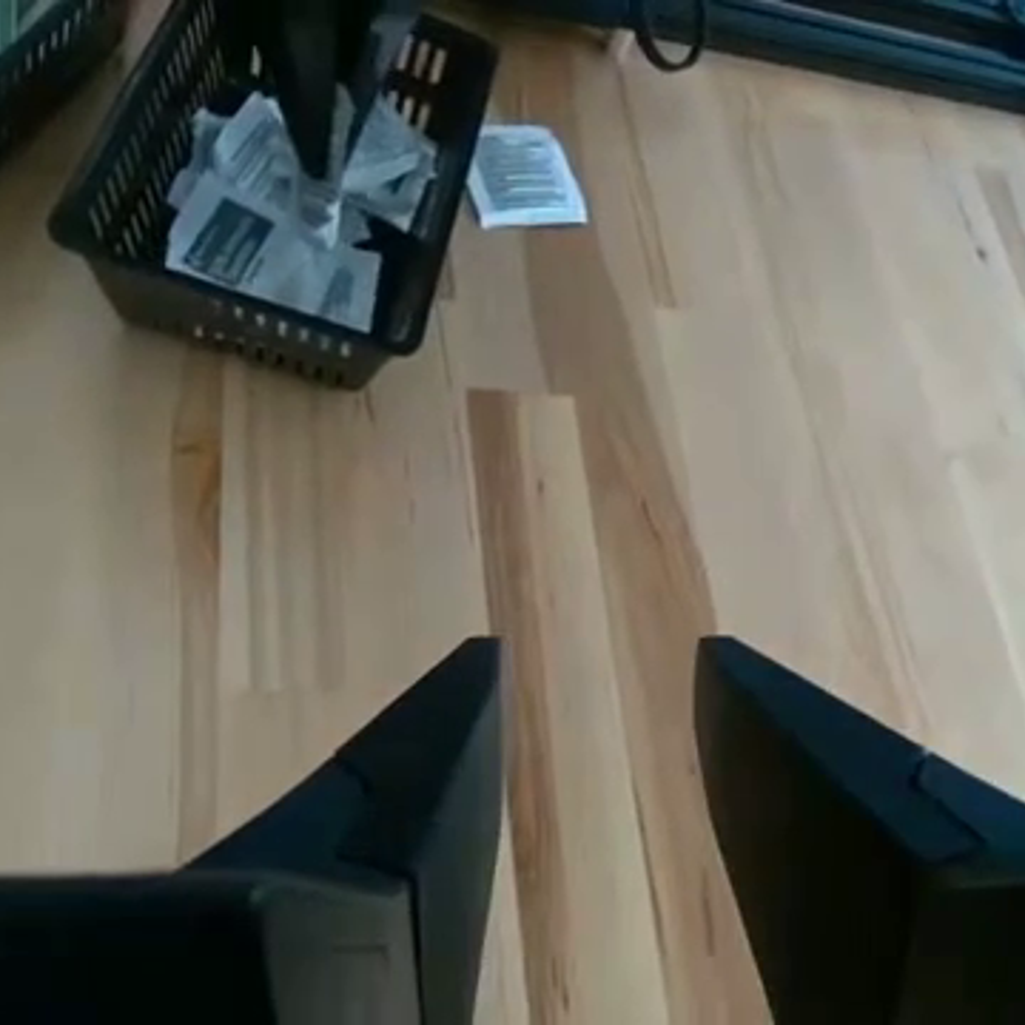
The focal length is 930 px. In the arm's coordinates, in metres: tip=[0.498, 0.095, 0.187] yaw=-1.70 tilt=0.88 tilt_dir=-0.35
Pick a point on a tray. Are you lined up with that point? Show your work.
Tray: at (280, 200)
Going straight down, the gripper lands at: (398, 869)
Gap right in the picture: about -0.062 m
Gap up in the picture: about 0.225 m
Picture right, in the arm's axes = (cos(yaw), sin(yaw)) = (cos(-1.70), sin(-1.70)) = (-0.129, -0.992)
Picture up, in the arm's axes = (-sin(yaw), cos(yaw)) = (0.992, -0.129)
Move = gap right * picture right + gap up * picture up = -0.062 * (-0.129, -0.992) + 0.225 * (0.992, -0.129) = (0.231, 0.032) m
New position = tip + move = (0.498, 0.095) + (0.231, 0.032) = (0.729, 0.127) m
Length of the move = sqrt(0.231^2 + 0.032^2) = 0.233 m
Lined up (within 0.02 m)? 0.233 >= 0.02, so no
